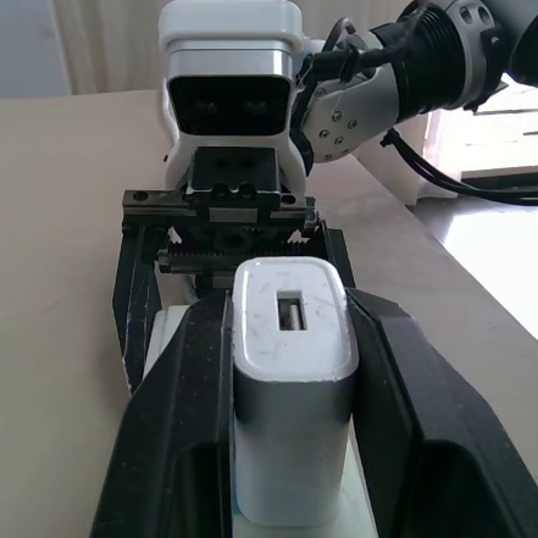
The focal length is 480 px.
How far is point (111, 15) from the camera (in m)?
1.100
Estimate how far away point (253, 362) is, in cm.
7.9
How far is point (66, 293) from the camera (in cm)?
24.6
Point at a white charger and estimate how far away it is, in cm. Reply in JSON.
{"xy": [293, 404], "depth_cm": 8.0}
